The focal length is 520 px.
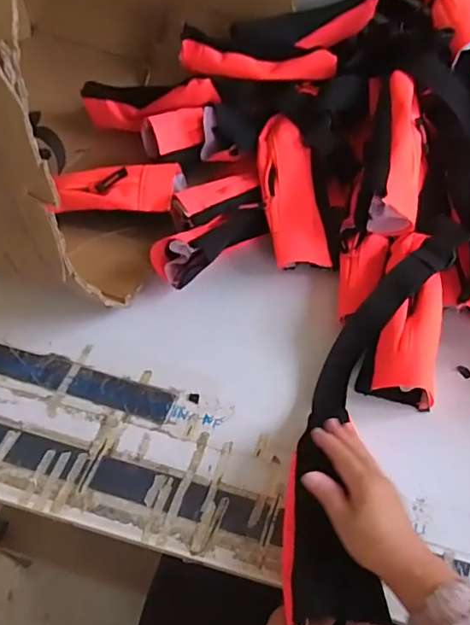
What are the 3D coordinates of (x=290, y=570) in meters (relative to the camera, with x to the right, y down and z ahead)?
(0.050, 0.233, 0.441)

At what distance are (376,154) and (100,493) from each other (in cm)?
50.0

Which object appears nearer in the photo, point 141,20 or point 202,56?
point 202,56

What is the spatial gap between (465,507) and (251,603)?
0.251 m

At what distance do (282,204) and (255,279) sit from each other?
0.101 meters

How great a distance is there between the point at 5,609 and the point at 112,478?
821 mm

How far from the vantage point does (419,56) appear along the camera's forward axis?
0.707 m

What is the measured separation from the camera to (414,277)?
1.985 ft

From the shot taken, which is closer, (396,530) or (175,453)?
(396,530)

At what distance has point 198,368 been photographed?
24.86 inches

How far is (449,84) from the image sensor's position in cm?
70.5

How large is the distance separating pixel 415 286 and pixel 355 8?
0.489m

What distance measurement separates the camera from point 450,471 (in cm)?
53.1

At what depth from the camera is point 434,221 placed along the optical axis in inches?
25.20

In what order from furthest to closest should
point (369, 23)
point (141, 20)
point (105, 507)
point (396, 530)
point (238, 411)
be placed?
point (141, 20), point (369, 23), point (238, 411), point (105, 507), point (396, 530)

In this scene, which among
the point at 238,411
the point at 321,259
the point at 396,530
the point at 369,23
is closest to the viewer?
the point at 396,530

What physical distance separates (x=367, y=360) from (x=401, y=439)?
9.9 centimetres

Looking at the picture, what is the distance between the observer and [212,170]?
0.796m

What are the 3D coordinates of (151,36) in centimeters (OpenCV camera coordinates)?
(-14.1, -47.5, 102.9)

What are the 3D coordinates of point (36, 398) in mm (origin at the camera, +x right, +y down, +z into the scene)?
(-224, 101, 609)

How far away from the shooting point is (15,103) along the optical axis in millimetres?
424

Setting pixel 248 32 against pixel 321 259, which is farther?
pixel 248 32

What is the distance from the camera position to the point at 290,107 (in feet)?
2.524
